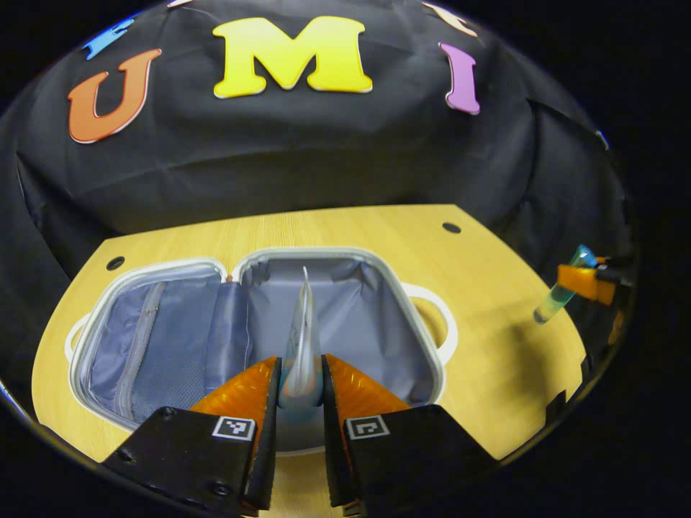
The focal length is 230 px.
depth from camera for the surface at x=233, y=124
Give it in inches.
Roughly 13.5 inches from the viewpoint.
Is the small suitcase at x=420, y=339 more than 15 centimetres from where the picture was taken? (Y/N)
Y.
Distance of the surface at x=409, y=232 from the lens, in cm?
It's roughly 52.6 centimetres from the lens.
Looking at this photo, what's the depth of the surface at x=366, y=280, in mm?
I'd estimate 334 millimetres.
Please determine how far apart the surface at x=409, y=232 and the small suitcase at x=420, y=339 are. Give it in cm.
Roughly 35.4 centimetres.
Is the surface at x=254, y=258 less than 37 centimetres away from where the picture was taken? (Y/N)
Y.
